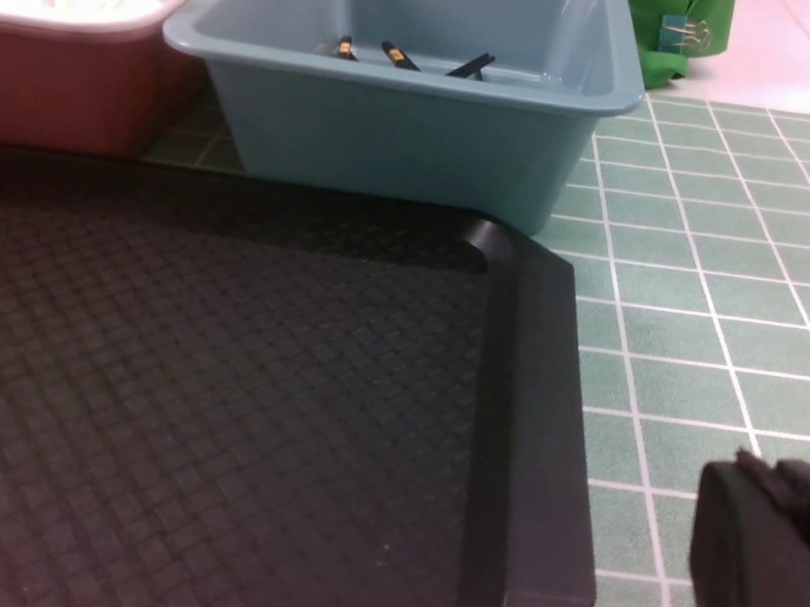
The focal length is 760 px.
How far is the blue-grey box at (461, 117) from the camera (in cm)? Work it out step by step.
Real span ≈ 19.1 cm
Opposite edges: (224, 117), (612, 117)
Apparent span = 612 - 224 = 388 px
Depth = focal length · real span / apparent span = 760 · 19.1 / 388 = 37.4 cm
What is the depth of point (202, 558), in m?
0.245
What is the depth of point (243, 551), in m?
0.249
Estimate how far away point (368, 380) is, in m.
0.319
